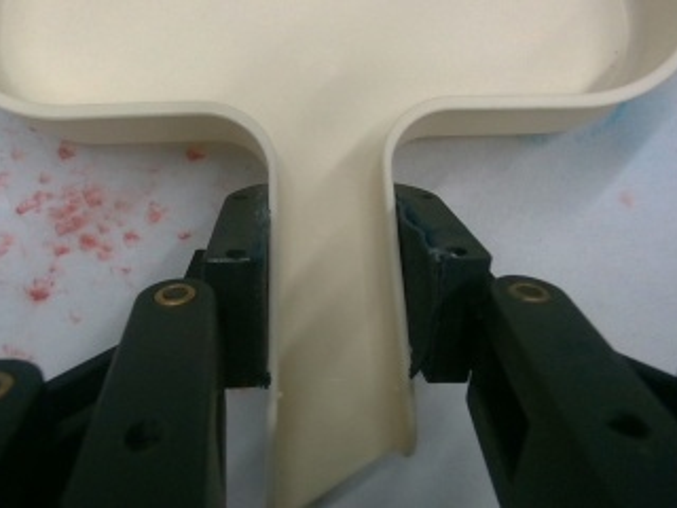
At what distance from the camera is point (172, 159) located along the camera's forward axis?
11.6 cm

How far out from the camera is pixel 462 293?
7.5 centimetres

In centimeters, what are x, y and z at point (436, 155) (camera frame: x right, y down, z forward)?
(2.5, -2.5, 12.0)

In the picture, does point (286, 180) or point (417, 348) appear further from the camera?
point (286, 180)

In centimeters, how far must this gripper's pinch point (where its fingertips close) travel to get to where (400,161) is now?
2.6

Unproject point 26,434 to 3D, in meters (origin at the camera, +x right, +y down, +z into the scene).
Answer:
(-0.033, 0.019, 0.046)

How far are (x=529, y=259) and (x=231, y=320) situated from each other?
0.267 feet

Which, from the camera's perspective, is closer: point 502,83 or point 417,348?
point 417,348

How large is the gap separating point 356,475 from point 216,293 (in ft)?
0.18

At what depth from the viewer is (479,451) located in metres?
0.11

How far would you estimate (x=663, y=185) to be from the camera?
0.13 meters

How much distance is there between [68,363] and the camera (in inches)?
4.14

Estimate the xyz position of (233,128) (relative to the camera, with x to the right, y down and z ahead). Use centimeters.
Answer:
(-2.2, -2.6, 9.3)

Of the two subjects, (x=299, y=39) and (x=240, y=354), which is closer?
(x=240, y=354)

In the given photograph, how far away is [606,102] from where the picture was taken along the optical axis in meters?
0.10

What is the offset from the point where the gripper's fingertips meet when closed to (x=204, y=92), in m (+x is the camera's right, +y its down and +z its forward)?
(-0.029, -0.035, 0.001)

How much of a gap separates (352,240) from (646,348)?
0.08 m

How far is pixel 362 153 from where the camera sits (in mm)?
108

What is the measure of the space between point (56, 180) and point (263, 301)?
2.93 inches

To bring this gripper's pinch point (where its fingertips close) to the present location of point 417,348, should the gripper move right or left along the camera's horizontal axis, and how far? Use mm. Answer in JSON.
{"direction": "right", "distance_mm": 17}

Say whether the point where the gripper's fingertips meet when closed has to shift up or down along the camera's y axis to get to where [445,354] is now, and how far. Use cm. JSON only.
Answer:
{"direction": "down", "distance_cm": 2.1}

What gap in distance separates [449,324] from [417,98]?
0.06 m

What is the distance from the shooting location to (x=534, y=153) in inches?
4.94

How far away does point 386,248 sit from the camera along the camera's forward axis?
96mm

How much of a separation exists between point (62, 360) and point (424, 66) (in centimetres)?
11.2
